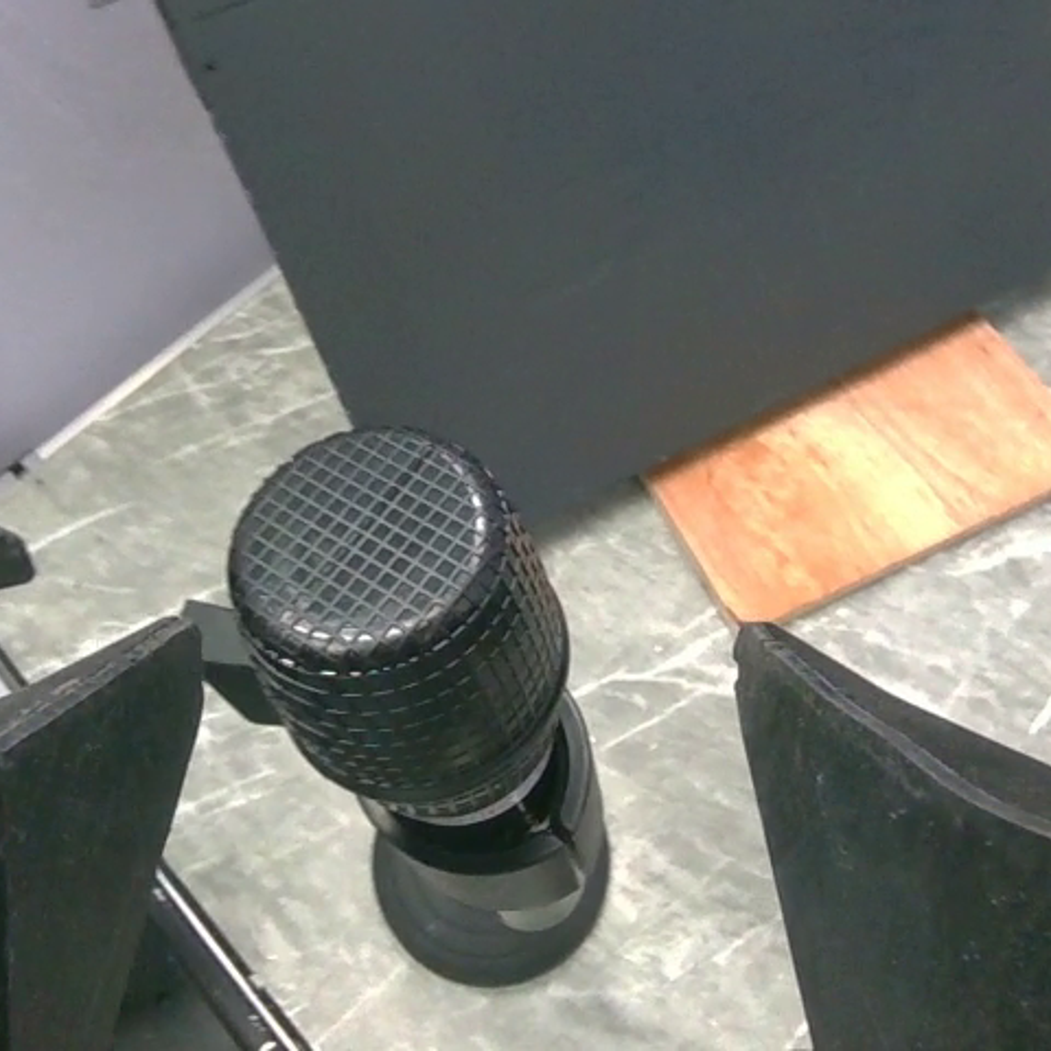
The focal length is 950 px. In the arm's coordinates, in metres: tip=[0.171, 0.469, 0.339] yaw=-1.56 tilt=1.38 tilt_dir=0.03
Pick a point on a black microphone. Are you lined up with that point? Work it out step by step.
Black microphone: at (401, 618)
Spot straight below the gripper: (462, 640)
Offset right in the picture ≈ -0.001 m
Offset up in the picture ≈ -0.012 m, ignoring height (the point only appears above the landing spot because of the viewpoint)
Picture right, in the arm's axes = (cos(yaw), sin(yaw)) = (cos(-1.56), sin(-1.56)) = (0.011, -1.000)
Picture up, in the arm's axes = (-sin(yaw), cos(yaw)) = (1.000, 0.011)
Move = offset right · picture right + offset up · picture up = -0.001 · (0.011, -1.000) + (-0.012) · (1.000, 0.011) = (-0.012, 0.001) m
Target = tip + move = (0.171, 0.469) + (-0.012, 0.001) = (0.159, 0.470) m
Distance to move = √((-0.012)² + 0.001²) = 0.012 m
Lined up (within 0.02 m)? 0.012 < 0.02, so yes
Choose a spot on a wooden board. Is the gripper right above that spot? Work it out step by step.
Wooden board: at (936, 443)
Spot straight below the gripper: (462, 640)
Offset right in the picture ≈ 0.200 m
Offset up in the picture ≈ 0.229 m
Picture right, in the arm's axes = (cos(yaw), sin(yaw)) = (cos(-1.56), sin(-1.56)) = (0.011, -1.000)
Picture up, in the arm's axes = (-sin(yaw), cos(yaw)) = (1.000, 0.011)
Move = offset right · picture right + offset up · picture up = 0.200 · (0.011, -1.000) + 0.229 · (1.000, 0.011) = (0.231, -0.197) m
Target = tip + move = (0.171, 0.469) + (0.231, -0.197) = (0.402, 0.272) m
Distance to move = √(0.231² + (-0.197)²) = 0.304 m
Lined up (within 0.02 m)? 0.304 ≥ 0.02, so no
